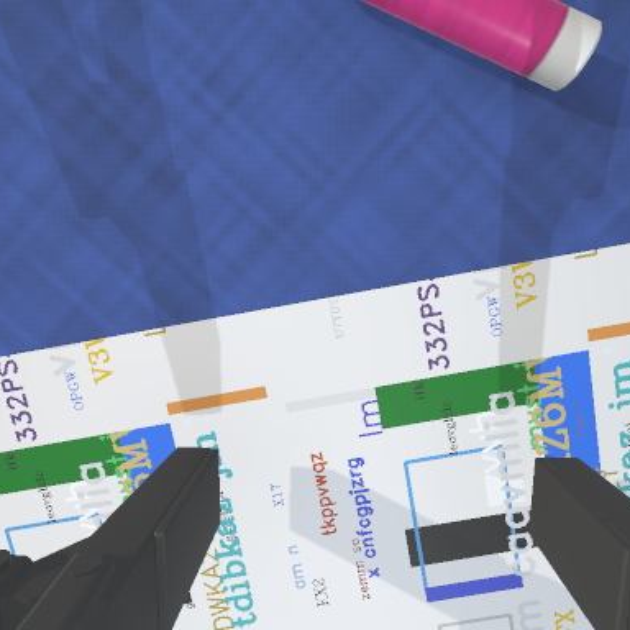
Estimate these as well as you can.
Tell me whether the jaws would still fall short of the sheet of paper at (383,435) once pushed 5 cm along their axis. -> Nope.
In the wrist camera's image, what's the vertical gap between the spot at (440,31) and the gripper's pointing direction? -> 12.2 cm up.
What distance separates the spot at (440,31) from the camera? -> Approx. 10.8 cm.
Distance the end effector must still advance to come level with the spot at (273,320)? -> Approx. 2.0 cm.
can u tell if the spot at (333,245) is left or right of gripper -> Left.
